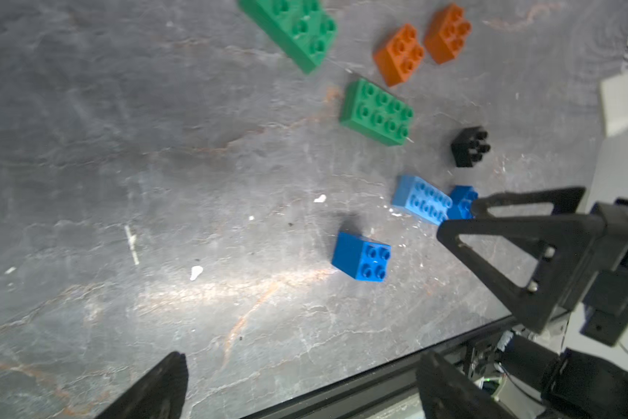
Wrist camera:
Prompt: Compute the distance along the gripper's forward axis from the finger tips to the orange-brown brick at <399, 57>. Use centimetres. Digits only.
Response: 18.3

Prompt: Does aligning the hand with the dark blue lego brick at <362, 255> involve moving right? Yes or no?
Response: yes

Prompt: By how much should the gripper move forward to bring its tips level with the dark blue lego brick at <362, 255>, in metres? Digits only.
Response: 0.107

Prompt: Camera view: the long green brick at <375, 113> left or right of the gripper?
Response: right

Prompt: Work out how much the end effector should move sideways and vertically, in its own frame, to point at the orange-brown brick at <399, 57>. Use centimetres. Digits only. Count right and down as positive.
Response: 8.4, -11.1

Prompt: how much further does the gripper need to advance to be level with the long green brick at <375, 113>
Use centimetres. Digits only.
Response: 15.9

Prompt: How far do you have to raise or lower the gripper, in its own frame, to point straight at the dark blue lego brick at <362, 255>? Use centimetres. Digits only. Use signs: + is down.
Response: 2.6

